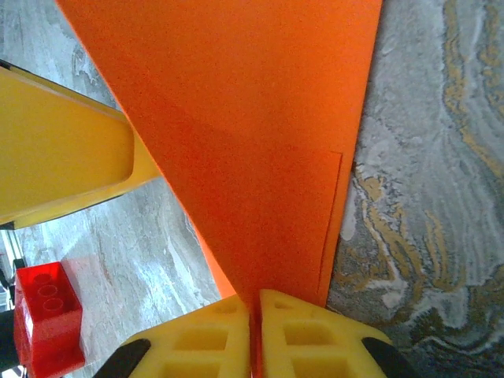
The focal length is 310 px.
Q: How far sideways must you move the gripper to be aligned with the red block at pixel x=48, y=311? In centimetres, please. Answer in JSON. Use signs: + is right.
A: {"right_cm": -15.1}
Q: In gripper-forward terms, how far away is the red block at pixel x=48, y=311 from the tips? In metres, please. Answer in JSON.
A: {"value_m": 0.096}
